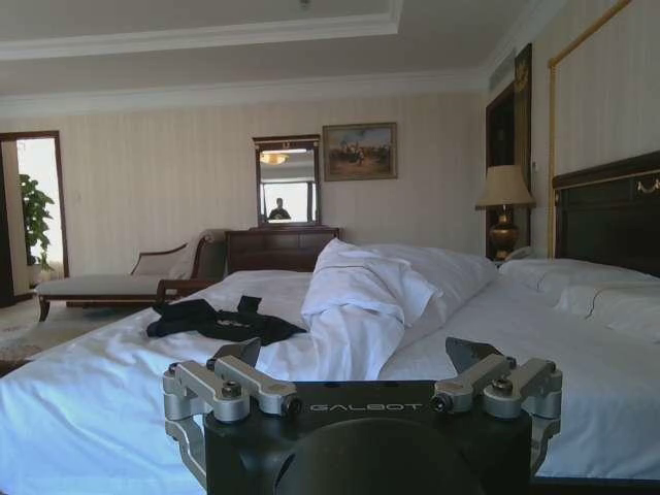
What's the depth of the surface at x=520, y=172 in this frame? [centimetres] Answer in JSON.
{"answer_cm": 301}
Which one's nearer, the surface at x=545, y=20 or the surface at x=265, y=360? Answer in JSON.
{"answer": "surface at x=265, y=360"}
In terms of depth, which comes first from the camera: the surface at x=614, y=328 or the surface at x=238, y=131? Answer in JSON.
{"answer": "surface at x=614, y=328"}
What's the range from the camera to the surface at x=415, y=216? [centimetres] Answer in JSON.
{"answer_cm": 438}
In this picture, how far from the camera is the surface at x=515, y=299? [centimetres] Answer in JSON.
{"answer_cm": 172}
